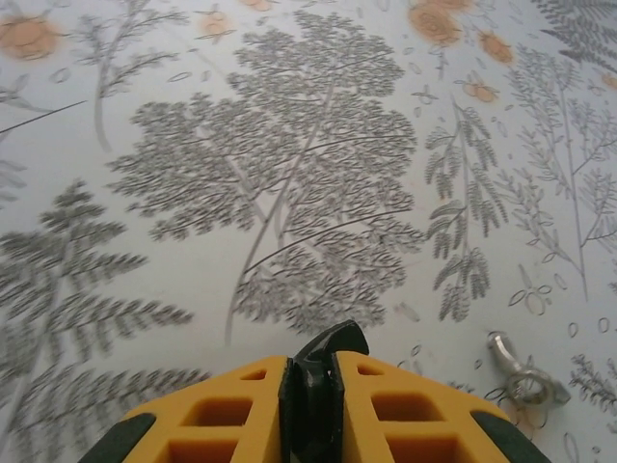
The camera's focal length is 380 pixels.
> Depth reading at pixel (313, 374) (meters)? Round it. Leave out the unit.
0.08
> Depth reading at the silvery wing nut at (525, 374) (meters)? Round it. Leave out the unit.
0.11
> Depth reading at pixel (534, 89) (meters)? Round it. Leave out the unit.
0.20
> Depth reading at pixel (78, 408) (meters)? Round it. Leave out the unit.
0.09
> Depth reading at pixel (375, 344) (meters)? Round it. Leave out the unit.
0.11
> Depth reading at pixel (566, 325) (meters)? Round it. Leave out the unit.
0.13
